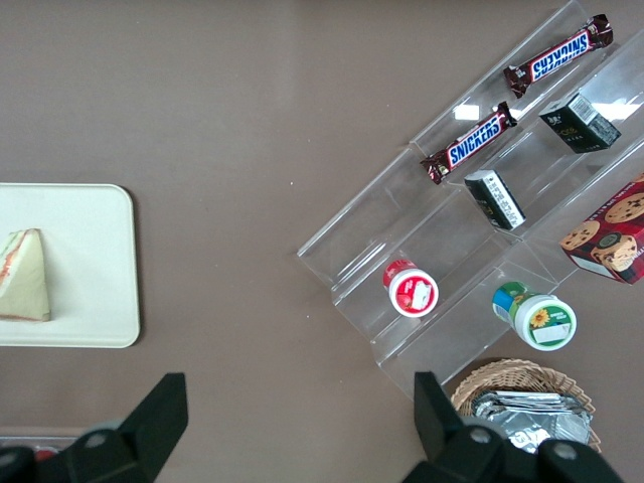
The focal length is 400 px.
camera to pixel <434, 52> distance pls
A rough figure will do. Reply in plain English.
From the viewpoint of this photo, pixel <434, 52> is 56 centimeters away.
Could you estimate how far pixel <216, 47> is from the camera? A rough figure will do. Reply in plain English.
Pixel <216, 47> is at a depth of 57 centimeters.
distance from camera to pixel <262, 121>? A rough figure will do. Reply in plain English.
Pixel <262, 121> has a depth from the camera of 58 centimeters.
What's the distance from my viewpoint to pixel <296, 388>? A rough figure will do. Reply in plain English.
The estimated depth of pixel <296, 388> from the camera is 64 centimeters.
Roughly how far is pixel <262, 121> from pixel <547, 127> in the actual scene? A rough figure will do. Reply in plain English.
The distance of pixel <262, 121> from pixel <547, 127> is about 40 centimeters.
